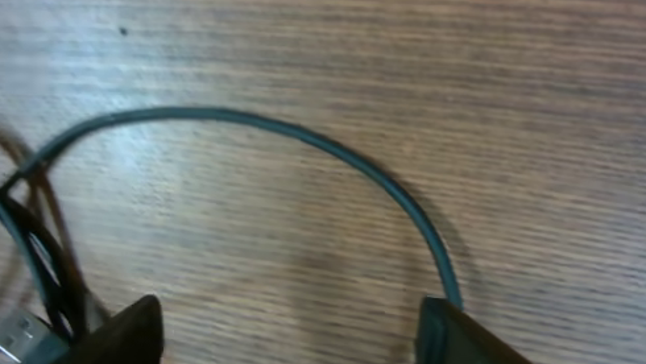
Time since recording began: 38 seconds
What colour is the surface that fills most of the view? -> Brown
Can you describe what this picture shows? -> A dark cable curves over a brown, wood-grained surface, with a silvery metal piece at the lower left and two dark gripper tips at the bottom edge.
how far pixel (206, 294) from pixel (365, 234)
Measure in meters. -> 0.056 m.
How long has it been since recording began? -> 38 seconds
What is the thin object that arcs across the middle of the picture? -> It is a dark cable.
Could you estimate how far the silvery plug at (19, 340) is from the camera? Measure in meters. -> 0.135 m.
